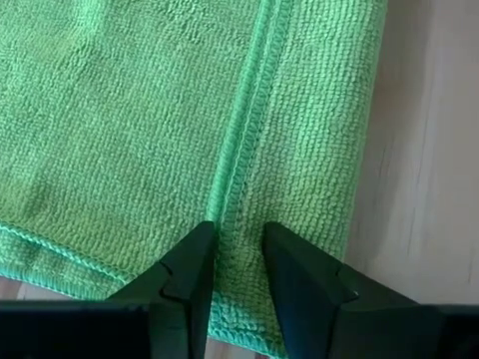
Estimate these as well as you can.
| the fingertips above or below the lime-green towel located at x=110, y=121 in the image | Below. |
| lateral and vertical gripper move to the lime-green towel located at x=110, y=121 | 5 cm to the left, 4 cm up. |
